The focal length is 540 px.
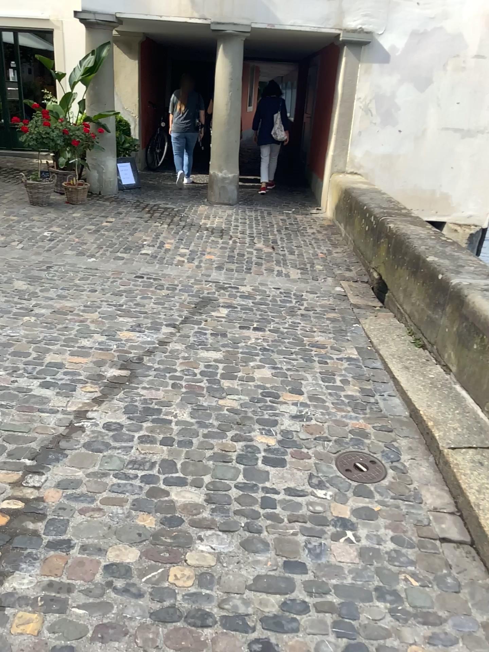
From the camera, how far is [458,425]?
2.69 m

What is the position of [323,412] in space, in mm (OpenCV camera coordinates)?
(422, 495, 2848)

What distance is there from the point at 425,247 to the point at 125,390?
8.23 ft

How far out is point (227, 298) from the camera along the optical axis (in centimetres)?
430

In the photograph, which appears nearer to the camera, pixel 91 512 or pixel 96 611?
pixel 96 611

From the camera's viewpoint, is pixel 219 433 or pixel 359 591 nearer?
pixel 359 591

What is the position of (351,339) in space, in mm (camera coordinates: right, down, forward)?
(759, 140, 3797)

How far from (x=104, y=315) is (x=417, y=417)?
2.14 meters

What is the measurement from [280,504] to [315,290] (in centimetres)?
276

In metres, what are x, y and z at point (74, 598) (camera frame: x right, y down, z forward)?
(-0.52, 0.86, 1.66)

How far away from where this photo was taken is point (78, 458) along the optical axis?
2.28 m

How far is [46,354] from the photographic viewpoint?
3117 mm

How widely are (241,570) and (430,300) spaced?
2.46 m

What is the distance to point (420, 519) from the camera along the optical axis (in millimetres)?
2150

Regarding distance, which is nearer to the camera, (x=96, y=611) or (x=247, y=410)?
(x=96, y=611)

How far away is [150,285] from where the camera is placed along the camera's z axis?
4379 millimetres

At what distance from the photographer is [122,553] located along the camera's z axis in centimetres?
185

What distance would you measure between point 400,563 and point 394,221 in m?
3.53

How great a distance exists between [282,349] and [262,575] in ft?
6.03

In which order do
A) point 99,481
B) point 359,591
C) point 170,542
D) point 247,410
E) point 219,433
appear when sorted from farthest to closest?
point 247,410
point 219,433
point 99,481
point 170,542
point 359,591

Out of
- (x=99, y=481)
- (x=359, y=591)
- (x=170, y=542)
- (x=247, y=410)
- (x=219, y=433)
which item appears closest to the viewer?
(x=359, y=591)

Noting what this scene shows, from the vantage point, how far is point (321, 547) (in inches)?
77.2

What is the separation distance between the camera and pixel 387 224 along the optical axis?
488 centimetres
